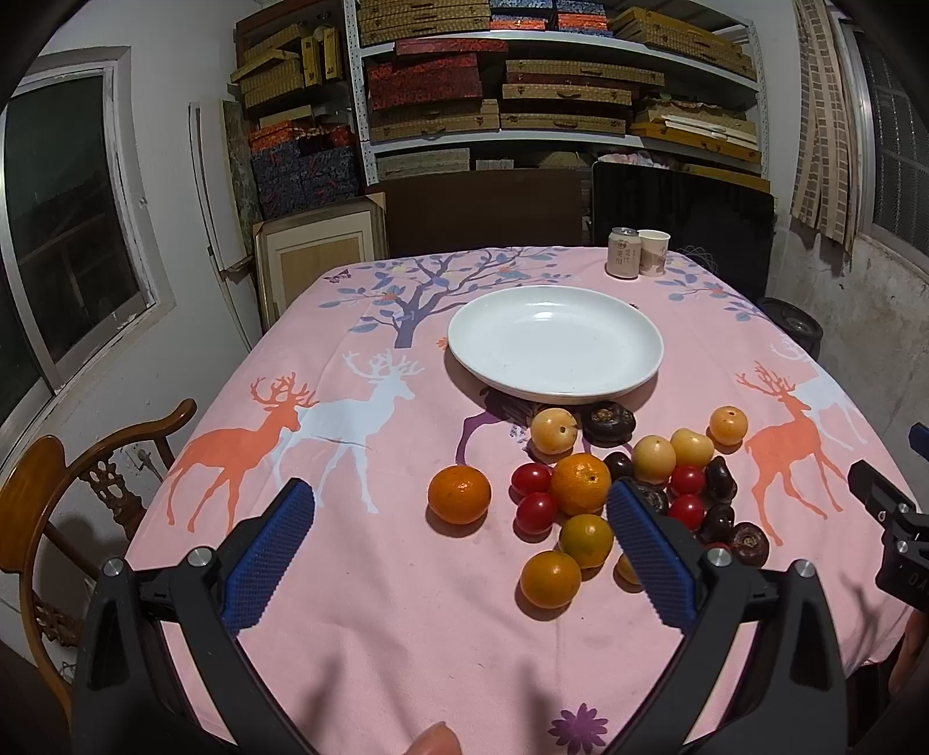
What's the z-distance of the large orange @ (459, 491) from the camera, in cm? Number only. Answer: 24.0
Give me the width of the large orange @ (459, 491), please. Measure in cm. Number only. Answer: 4.5
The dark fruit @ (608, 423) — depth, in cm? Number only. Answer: 29.9
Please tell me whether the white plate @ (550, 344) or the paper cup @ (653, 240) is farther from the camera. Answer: paper cup
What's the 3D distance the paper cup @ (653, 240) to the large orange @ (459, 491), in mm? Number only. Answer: 604
